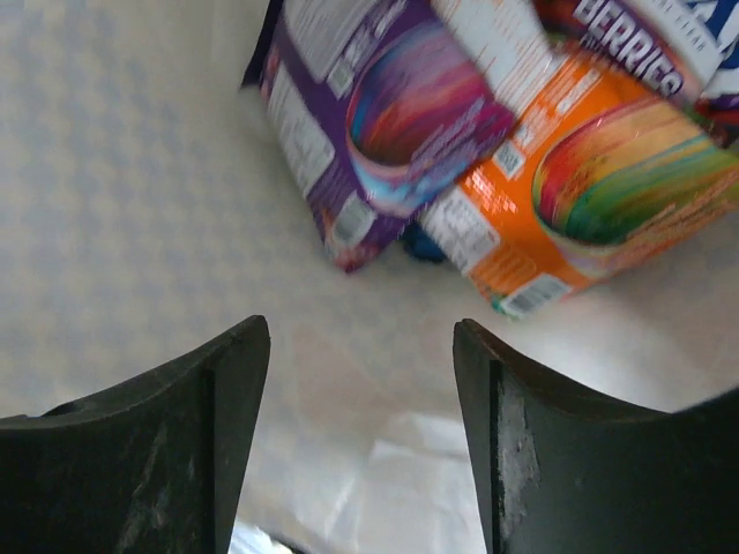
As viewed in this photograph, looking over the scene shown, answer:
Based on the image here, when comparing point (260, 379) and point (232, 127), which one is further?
point (232, 127)

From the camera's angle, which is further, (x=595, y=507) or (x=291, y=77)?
(x=291, y=77)

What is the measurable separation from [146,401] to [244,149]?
0.23m

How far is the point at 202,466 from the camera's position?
9.5 centimetres

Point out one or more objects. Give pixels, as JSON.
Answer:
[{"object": "purple packet", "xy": [381, 115]}, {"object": "orange packet", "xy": [579, 196]}]

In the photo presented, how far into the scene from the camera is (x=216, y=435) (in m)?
0.10

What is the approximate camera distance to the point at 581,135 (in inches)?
6.53

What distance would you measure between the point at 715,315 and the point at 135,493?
0.830 feet

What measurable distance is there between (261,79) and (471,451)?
238 mm

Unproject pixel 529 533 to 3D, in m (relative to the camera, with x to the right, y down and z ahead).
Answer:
(0.027, 0.046, 0.080)

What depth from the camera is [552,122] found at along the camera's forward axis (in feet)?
0.56

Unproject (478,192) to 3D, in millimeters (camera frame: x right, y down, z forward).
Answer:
(43, -35, 194)

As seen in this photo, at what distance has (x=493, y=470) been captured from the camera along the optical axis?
100 millimetres

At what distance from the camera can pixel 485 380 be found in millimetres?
107

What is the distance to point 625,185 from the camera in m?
0.16

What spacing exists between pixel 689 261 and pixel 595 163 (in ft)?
0.34

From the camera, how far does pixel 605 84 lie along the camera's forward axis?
16.1 cm

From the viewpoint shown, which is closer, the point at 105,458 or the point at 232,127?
the point at 105,458
